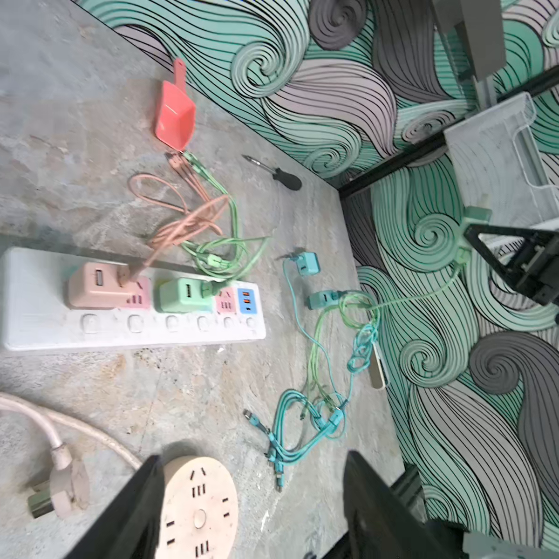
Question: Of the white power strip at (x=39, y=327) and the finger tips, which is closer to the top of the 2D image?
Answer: the white power strip at (x=39, y=327)

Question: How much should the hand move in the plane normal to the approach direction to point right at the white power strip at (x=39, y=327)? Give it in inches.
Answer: 6.5 in left, 1.9 in down

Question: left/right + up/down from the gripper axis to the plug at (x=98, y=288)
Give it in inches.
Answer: 4.6 in left, 0.8 in down

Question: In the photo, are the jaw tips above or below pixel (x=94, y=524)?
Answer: above

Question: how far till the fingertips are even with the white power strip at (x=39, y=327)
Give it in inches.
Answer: 5.8 in

